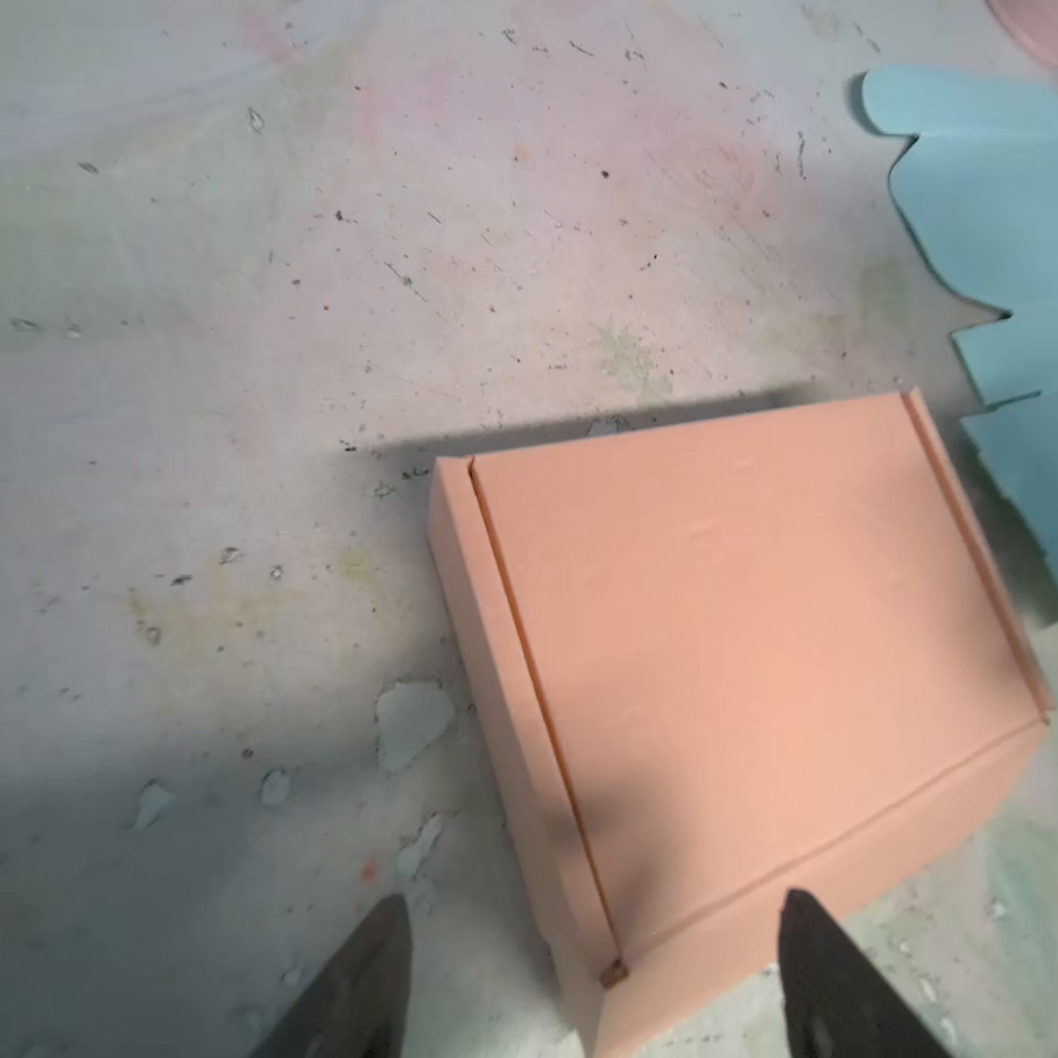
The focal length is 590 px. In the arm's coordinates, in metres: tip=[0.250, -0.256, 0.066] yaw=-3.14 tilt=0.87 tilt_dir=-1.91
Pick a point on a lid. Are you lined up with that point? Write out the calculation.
Lid: at (756, 642)
Spot straight below the gripper: (545, 904)
Gap right in the picture ≈ 0.050 m
Gap up in the picture ≈ 0.050 m
Picture right, in the arm's axes = (cos(yaw), sin(yaw)) = (cos(-3.14), sin(-3.14)) = (-1.000, -0.002)
Picture up, in the arm's axes = (-sin(yaw), cos(yaw)) = (0.002, -1.000)
Move = gap right × picture right + gap up × picture up = 0.050 × (-1.000, -0.002) + 0.050 × (0.002, -1.000) = (-0.050, -0.050) m
New position = tip + move = (0.250, -0.256) + (-0.050, -0.050) = (0.200, -0.306) m
Length of the move = √((-0.050)² + (-0.050)²) = 0.071 m
Lined up (within 0.02 m)? 0.071 ≥ 0.02, so no
